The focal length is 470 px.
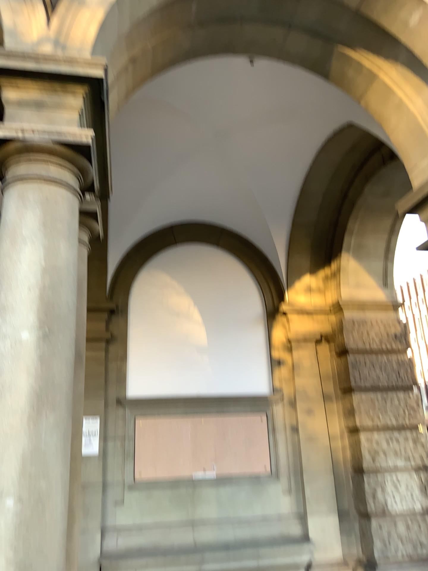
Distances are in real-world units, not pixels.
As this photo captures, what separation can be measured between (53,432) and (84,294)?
1177 mm

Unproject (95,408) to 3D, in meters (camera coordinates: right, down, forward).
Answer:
(-0.68, 0.74, 2.74)

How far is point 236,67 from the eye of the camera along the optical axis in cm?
438

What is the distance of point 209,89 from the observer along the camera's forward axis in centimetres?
461

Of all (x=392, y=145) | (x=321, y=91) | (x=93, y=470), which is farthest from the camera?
(x=321, y=91)

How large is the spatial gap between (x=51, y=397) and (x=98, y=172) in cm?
140

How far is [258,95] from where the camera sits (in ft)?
15.4

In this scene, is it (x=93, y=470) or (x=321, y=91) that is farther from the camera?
(x=321, y=91)

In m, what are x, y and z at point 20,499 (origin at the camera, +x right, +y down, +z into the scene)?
(-0.72, 0.82, 1.77)

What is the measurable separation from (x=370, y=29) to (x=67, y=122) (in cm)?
261

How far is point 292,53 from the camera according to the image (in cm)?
410

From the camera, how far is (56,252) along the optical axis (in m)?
2.13

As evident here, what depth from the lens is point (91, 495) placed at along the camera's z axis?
8.25 ft

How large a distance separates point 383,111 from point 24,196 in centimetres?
311

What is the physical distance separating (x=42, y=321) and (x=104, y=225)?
4.01 feet

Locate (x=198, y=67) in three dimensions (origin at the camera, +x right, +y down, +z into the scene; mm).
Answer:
(-133, -1934, 4305)

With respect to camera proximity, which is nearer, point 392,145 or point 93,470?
point 93,470

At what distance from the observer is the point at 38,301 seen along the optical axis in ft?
6.59

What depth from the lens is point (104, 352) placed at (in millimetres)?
2855

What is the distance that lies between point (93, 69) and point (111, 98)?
1.07m

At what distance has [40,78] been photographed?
2.36 meters

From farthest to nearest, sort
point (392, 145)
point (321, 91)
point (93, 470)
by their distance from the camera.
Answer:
point (321, 91)
point (392, 145)
point (93, 470)
